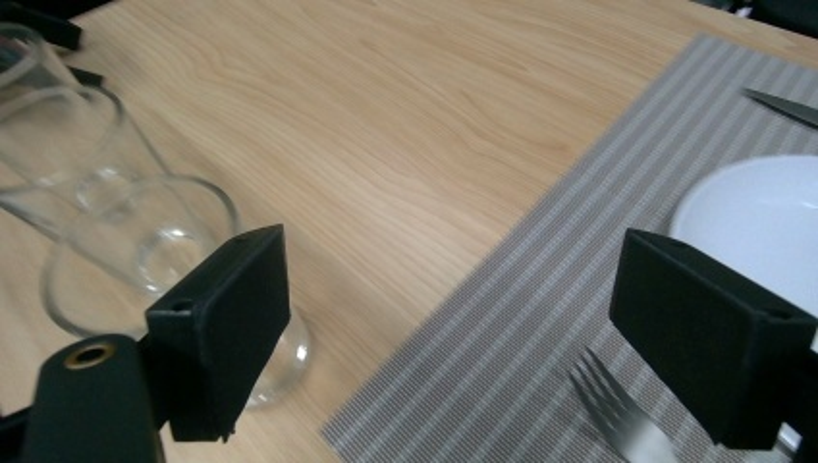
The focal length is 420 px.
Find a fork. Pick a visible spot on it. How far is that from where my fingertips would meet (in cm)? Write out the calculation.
Where the fingertips would meet: at (441, 255), depth: about 11.2 cm
Fork: at (618, 421), depth: about 19.7 cm
Ahead = object depth - fingertip depth = 19.7 - 11.2 = 8.5 cm
Right of the fingertips: about 9.1 cm
Down from the fingertips: about 8.4 cm
Distance = sqrt(ahead^2 + right^2 + down^2) = sqrt(8.5^2 + 9.1^2 + 8.4^2) = 15.0 cm
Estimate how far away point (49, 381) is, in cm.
5.5
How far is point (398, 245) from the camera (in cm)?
26.1
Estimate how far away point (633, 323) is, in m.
0.089
